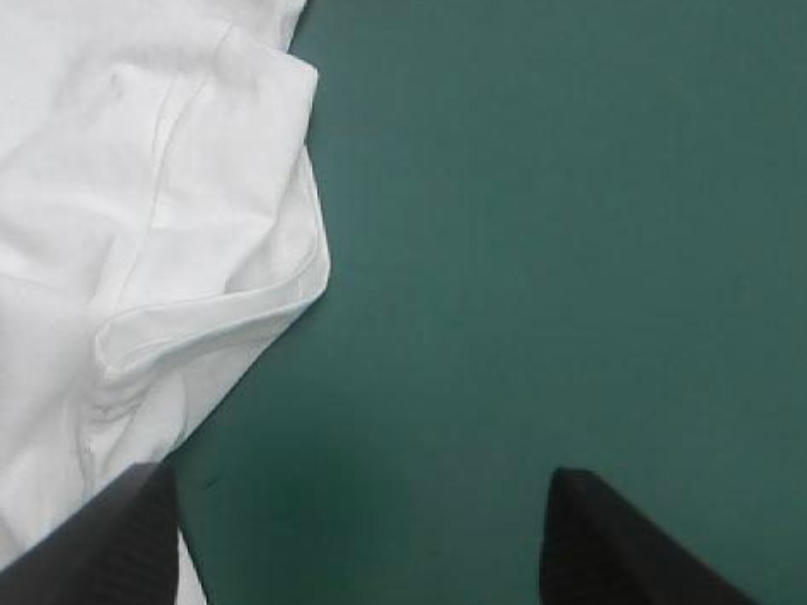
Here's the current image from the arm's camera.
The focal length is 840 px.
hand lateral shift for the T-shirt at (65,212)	4 inches left.
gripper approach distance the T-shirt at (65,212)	8 inches.
